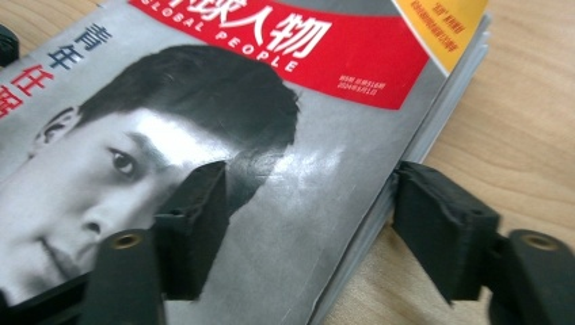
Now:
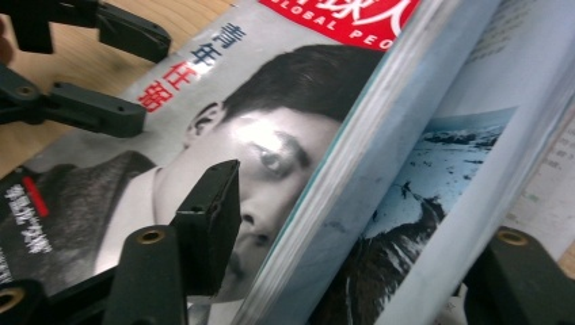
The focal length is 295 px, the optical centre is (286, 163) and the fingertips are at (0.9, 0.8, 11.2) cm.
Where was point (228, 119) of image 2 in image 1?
[83, 124]
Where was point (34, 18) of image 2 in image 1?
out of view
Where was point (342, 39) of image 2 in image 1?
[208, 40]
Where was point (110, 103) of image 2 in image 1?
out of view
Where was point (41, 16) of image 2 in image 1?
out of view
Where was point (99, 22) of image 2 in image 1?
out of view
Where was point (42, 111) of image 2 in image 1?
out of view
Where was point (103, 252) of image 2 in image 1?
out of view
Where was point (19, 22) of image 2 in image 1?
out of view
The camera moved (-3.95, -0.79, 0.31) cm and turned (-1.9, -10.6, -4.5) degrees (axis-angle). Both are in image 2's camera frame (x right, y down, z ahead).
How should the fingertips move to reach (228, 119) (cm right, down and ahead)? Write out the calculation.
Same point in image 1: (83, 124)
Lens distortion: small
Without the rotation = (83, 124) rotated by (1.9, 10.6, 4.5) degrees = (158, 106)
Disparity in x = 158 − 228 = -70 px
Pixels from centre = 158 − 286 = -128 px
Depth = (focal length × move right − pixels from centre × move ahead) ÷ disparity = (295 × (-3.95) − (-128) × 0.31) ÷ (-70) = (-1165.25 − (-39.68)) ÷ (-70) = -1125.57 ÷ (-70) = 16.1 cm
Right of the camera = (x − centre x) × depth ÷ focal length = (228 − 286) × 16.1 ÷ 295 = -3.2 cm
Down from the camera = (y − centre y) × depth ÷ focal length = (119 − 163) × 16.1 ÷ 295 = -2.4 cm
From the fingertips = (right, down, depth) − fingertips = (-3.2, -2.4, 16.1) − (0.9, 0.8, 11.2) = (-4.1, -3.2, 4.9) cm
Between the fingers? no
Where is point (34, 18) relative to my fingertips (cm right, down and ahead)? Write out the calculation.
Same point in image 1: out of view, so can't triangulate
Estimated depth ≈ 16.3 cm
Right of the camera = (x − centre x) × depth ÷ focal length = (34 − 286) × 16.3 ÷ 295 = -13.9 cm
Down from the camera = (y − centre y) × depth ÷ focal length = (18 − 163) × 16.3 ÷ 295 = -8.0 cm
From the fingertips = (right, down, depth) − fingertips = (-13.9, -8.0, 16.3) − (0.9, 0.8, 11.2) = (-14.8, -8.8, 5.1) cm
Between the fingers? no
